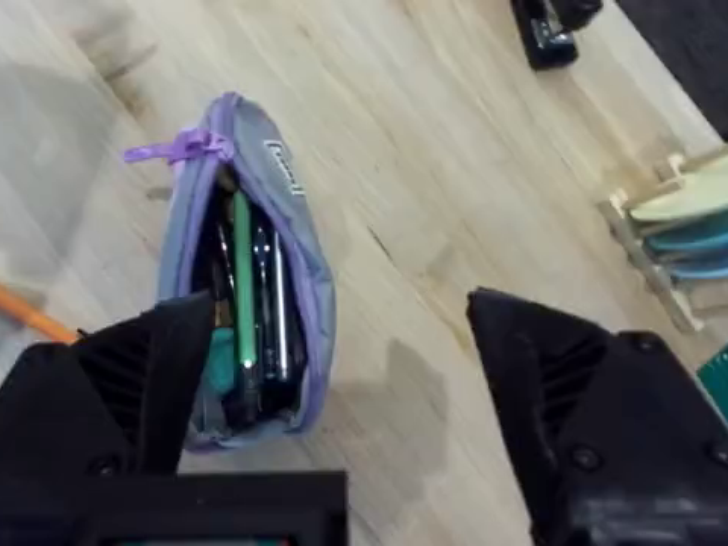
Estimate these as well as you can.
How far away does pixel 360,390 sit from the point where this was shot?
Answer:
Looks like 392 millimetres.
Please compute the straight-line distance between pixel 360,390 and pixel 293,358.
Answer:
roughly 74 millimetres
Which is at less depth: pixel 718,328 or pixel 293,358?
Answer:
Pixel 293,358 is the nearer one.
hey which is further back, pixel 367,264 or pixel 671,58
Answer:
Looks like pixel 671,58.
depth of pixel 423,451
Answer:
Looks like 396 millimetres.
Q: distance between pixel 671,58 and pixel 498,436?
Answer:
I get 1618 millimetres.
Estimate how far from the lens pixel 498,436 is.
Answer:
Somewhere near 411 millimetres.
